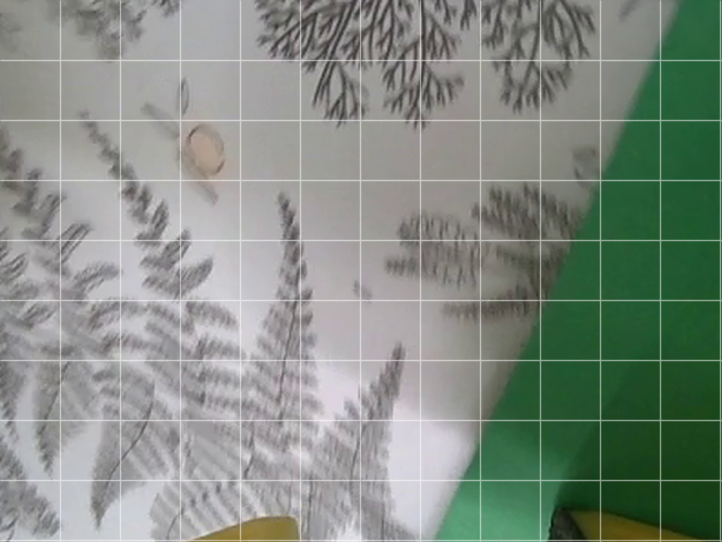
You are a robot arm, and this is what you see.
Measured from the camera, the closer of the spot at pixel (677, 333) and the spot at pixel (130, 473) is the spot at pixel (677, 333).
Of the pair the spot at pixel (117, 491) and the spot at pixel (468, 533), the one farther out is the spot at pixel (117, 491).
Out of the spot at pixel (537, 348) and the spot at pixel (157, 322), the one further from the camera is the spot at pixel (157, 322).
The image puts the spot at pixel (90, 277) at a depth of 14 cm.
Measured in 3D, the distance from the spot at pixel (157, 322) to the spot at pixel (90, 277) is 2 cm.
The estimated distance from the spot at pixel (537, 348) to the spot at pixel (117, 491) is 12 cm.
